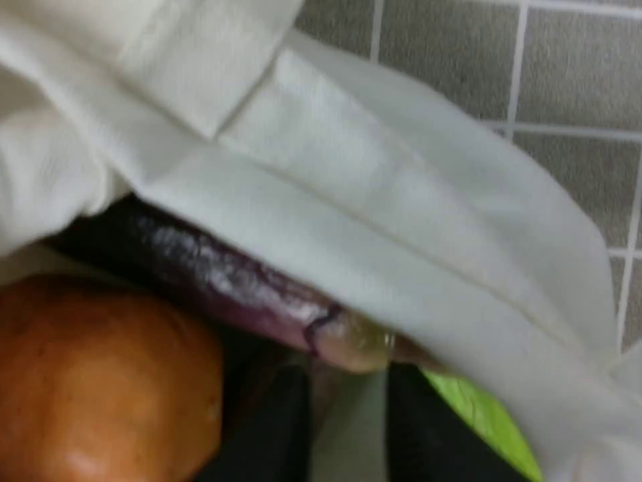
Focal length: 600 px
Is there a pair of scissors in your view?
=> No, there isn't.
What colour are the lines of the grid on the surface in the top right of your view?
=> The grid lines are white.
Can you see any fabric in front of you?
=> Yes, there's some.
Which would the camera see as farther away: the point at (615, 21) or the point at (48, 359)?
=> The point at (615, 21).
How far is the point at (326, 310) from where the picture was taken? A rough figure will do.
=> 13 cm.
